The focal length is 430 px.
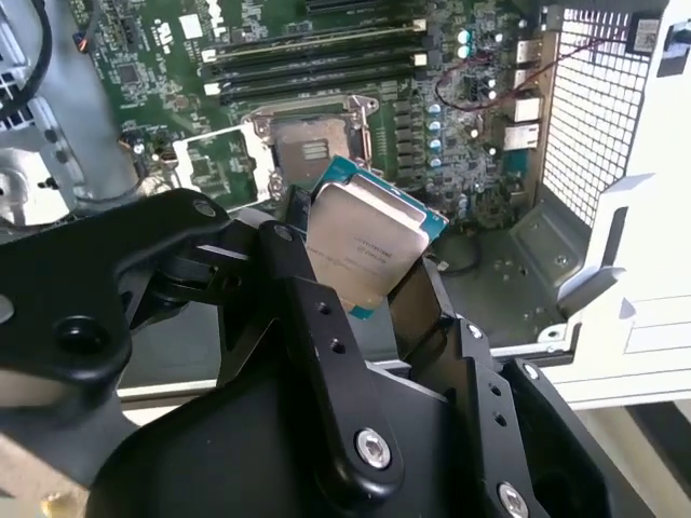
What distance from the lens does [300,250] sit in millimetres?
109

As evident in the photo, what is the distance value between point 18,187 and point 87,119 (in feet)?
0.33

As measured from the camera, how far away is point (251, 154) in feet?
1.06

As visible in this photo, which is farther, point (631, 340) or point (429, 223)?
point (631, 340)

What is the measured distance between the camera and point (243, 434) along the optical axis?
2.52 inches

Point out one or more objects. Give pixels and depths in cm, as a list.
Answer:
- cpu [362, 246]: 14.6 cm

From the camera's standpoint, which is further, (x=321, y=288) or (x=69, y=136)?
(x=69, y=136)

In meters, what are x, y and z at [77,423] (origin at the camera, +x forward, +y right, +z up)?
(0.059, -0.037, -0.023)

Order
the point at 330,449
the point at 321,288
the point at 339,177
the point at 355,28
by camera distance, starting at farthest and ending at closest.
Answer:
the point at 355,28, the point at 339,177, the point at 321,288, the point at 330,449

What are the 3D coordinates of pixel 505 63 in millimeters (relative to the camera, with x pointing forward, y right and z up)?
(295, 112, 136)

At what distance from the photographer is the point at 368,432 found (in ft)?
0.21

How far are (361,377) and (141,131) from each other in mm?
314

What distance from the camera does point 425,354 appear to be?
12.5 centimetres

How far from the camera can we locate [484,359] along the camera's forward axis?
0.363 feet

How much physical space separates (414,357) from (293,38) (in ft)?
0.81

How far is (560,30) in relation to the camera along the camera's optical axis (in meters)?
0.26

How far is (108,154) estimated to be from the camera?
13.66 inches

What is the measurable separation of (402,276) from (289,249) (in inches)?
2.21
